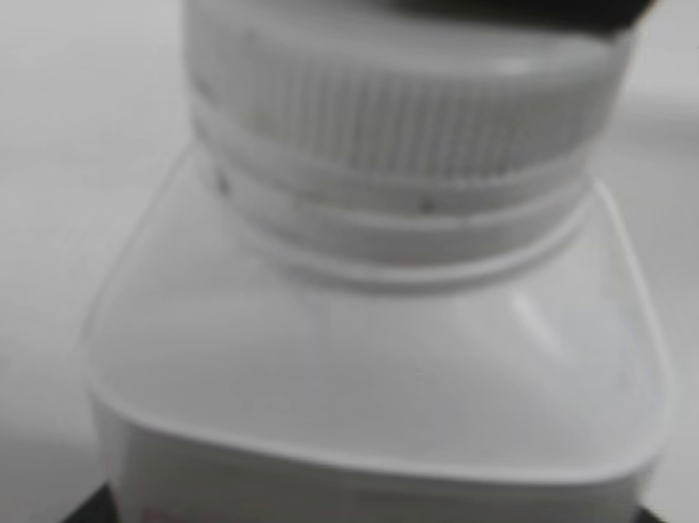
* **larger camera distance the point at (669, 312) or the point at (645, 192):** point at (645, 192)
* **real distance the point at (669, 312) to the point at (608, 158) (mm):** 90
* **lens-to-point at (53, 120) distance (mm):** 261
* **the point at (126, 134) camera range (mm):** 256
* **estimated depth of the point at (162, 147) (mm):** 251
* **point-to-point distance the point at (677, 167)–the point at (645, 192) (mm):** 25
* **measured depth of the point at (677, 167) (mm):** 282
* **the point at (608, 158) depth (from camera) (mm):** 286
